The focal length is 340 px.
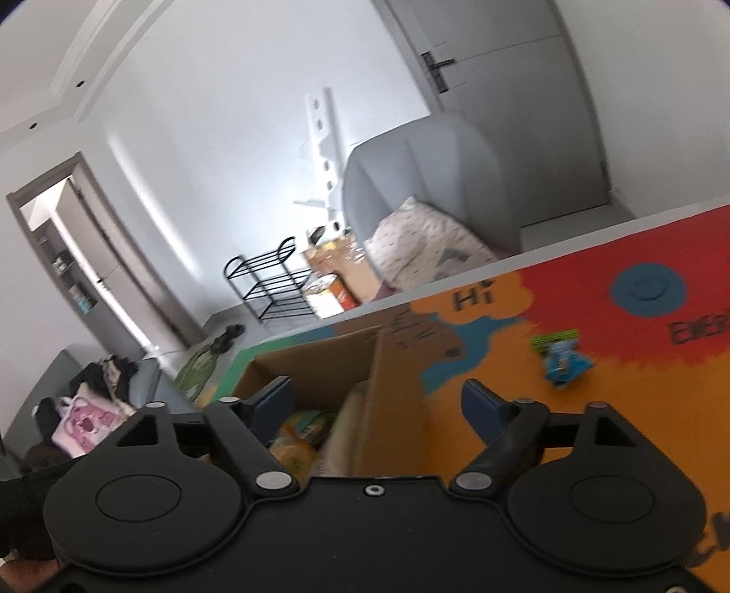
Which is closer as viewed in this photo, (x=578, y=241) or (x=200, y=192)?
(x=578, y=241)

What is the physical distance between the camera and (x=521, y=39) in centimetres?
119.7

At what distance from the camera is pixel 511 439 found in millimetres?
71

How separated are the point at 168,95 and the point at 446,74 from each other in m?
1.763

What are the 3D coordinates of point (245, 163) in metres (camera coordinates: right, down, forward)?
(-0.807, -0.863, 1.902)

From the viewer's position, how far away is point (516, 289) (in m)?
0.393

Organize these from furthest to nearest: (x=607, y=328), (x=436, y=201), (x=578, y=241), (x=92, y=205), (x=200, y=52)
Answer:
(x=92, y=205)
(x=200, y=52)
(x=436, y=201)
(x=578, y=241)
(x=607, y=328)

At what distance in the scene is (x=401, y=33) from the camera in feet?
4.295

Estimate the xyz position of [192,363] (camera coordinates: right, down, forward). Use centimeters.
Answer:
(-148.5, 50.5, 246.9)

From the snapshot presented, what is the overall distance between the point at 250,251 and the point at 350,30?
5.305 ft

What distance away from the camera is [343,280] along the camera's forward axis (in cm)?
189.0

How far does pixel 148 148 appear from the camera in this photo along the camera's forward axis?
1.903m

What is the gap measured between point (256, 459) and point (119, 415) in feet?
5.924

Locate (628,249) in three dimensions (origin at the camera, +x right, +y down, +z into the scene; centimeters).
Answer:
(32.2, -6.6, 33.9)

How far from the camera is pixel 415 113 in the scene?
158.3 cm

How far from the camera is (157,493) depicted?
45 millimetres

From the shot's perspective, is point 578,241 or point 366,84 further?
point 366,84

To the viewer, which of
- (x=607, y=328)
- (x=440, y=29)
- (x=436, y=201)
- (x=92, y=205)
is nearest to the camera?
(x=607, y=328)

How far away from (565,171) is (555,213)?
268mm

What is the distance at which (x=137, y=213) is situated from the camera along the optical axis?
222.5 cm

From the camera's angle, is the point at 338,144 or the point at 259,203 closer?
the point at 338,144

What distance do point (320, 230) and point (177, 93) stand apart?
1.385 metres

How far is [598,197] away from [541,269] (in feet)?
5.683
